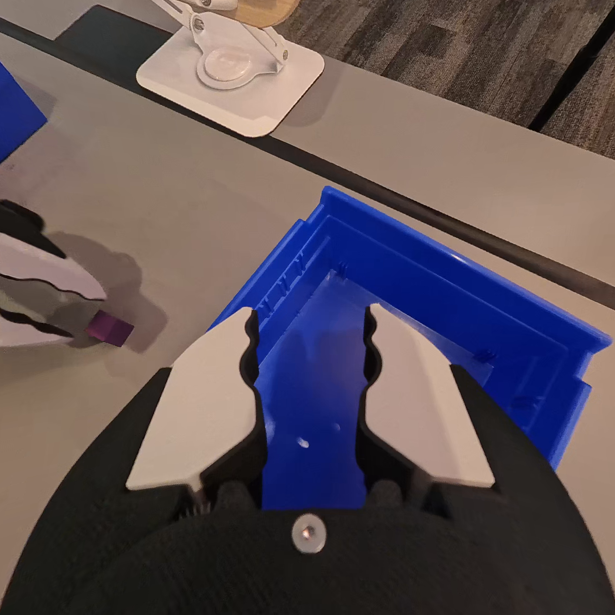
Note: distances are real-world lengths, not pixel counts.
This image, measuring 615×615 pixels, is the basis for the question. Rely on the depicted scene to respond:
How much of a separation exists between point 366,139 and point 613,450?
1.320 feet

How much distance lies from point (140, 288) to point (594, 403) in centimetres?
45.7

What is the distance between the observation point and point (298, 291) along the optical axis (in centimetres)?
27.6

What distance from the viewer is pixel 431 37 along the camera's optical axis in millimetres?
1515

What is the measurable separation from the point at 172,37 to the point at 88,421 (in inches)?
20.74

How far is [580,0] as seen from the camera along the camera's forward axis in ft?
5.03

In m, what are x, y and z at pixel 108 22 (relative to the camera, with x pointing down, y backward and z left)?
(-0.428, -0.489, 0.299)

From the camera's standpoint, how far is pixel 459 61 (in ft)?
4.73

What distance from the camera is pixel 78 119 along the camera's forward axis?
0.42 meters

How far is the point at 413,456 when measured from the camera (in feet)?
0.21

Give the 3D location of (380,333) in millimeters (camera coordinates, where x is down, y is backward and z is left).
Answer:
(11, -107, -27)

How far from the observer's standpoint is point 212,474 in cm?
6.3

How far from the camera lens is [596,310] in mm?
285

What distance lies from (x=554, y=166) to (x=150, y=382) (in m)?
0.46

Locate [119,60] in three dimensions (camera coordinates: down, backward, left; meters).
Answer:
(-0.349, -0.457, 0.267)

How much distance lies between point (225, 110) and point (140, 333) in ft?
0.99

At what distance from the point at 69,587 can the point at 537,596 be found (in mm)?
73

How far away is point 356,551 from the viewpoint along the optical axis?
4.5 cm
